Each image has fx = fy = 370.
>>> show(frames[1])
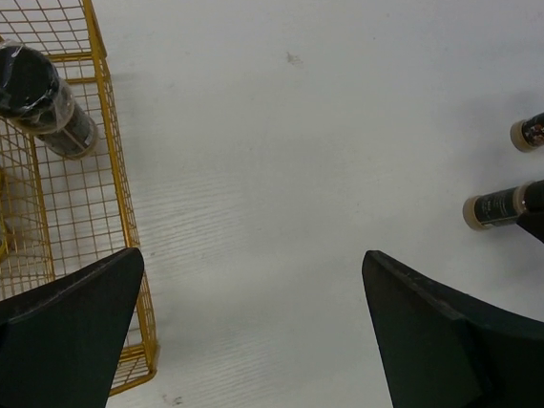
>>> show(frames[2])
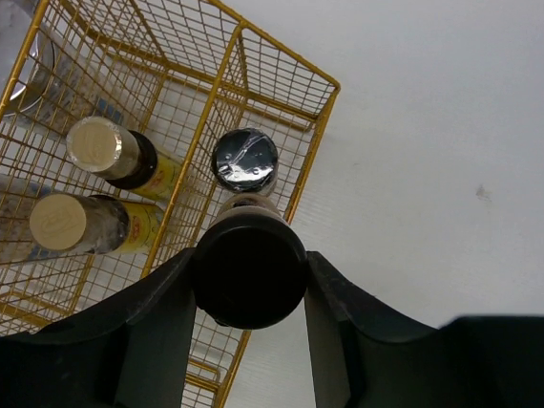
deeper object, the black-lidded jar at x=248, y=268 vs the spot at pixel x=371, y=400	The black-lidded jar at x=248, y=268.
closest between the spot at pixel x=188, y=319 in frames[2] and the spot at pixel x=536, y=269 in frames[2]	The spot at pixel x=188, y=319 in frames[2].
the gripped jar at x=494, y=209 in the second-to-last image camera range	0.383 m.
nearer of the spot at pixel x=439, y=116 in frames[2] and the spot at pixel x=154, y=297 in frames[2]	The spot at pixel x=154, y=297 in frames[2].
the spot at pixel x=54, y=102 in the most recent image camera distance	0.201 m.
